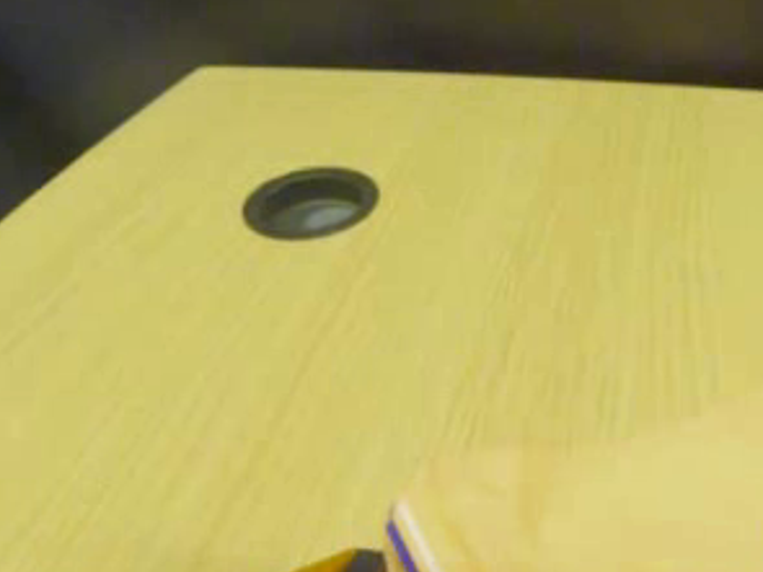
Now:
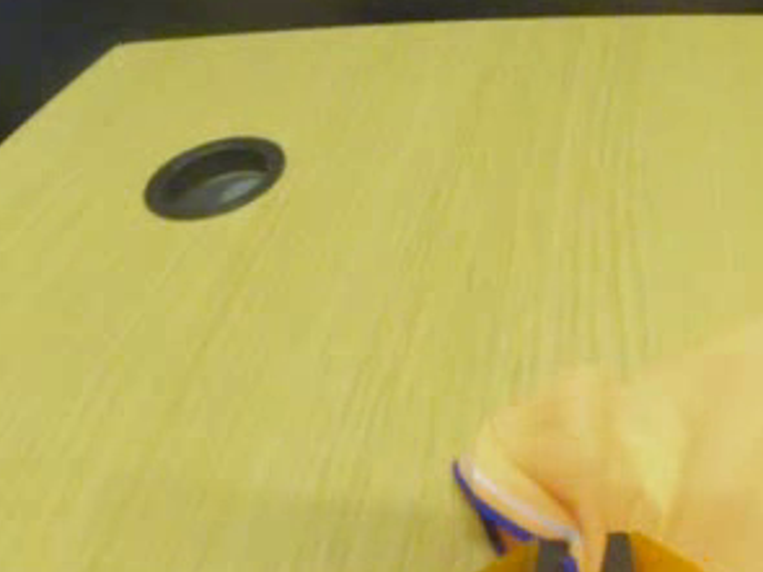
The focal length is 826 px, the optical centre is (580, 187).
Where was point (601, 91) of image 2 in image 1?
[671, 153]
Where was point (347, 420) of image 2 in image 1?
[448, 429]
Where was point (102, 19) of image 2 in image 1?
[187, 40]
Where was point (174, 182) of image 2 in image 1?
[267, 204]
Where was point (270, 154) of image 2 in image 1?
[361, 185]
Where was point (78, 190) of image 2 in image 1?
[171, 203]
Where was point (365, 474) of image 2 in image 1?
[467, 477]
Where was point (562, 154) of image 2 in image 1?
[637, 207]
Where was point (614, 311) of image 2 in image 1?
[687, 349]
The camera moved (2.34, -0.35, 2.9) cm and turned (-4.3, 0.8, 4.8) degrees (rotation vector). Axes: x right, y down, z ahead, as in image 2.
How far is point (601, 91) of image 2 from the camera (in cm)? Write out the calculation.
In image 1: (671, 153)
Lens distortion: too large to triangulate
Depth by eye ≈ 32.4 cm
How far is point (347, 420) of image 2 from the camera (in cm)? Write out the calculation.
In image 1: (448, 429)
Lens distortion: too large to triangulate
Depth by eye ≈ 18.6 cm
